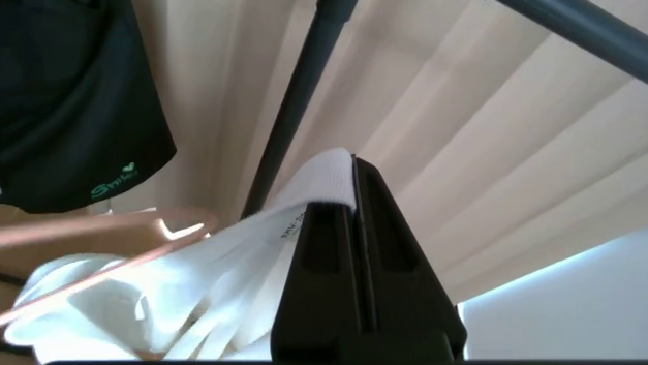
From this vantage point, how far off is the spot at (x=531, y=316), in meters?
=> 1.078 m
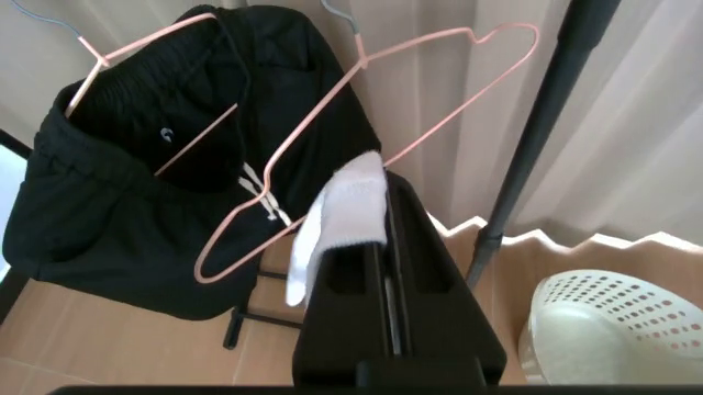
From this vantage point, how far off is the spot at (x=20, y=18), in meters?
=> 0.731 m
